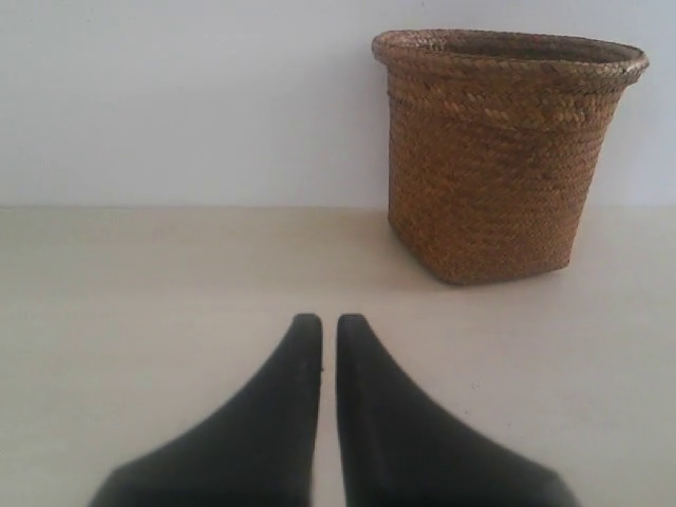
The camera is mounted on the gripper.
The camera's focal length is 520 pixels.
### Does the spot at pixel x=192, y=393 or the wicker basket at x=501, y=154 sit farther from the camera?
the wicker basket at x=501, y=154

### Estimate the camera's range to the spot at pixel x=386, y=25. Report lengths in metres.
0.619 m

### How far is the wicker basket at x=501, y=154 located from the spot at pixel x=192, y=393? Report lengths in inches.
12.7 in

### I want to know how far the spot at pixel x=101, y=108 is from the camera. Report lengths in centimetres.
62.2 cm

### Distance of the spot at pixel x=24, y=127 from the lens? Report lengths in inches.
24.5 in

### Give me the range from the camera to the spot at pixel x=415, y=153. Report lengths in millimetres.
510 mm

